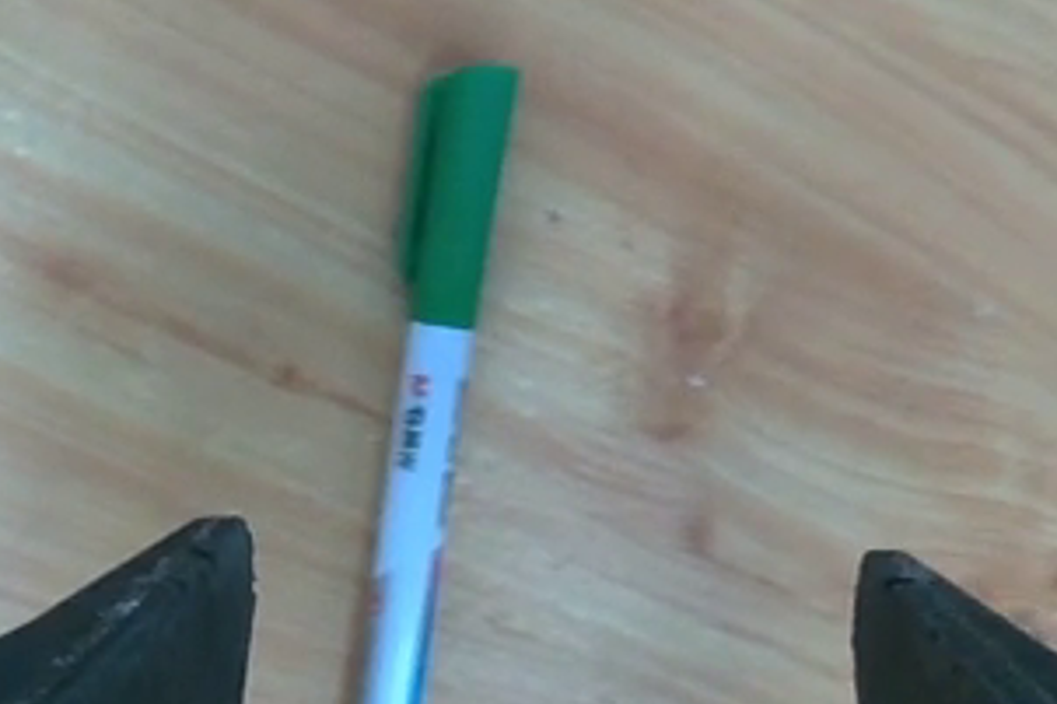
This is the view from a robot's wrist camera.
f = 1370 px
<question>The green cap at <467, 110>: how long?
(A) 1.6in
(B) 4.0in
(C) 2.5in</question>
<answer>A</answer>
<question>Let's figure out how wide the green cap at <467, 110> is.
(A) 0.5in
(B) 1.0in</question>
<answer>A</answer>
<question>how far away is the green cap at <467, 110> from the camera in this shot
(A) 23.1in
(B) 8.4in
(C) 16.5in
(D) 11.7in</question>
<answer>B</answer>
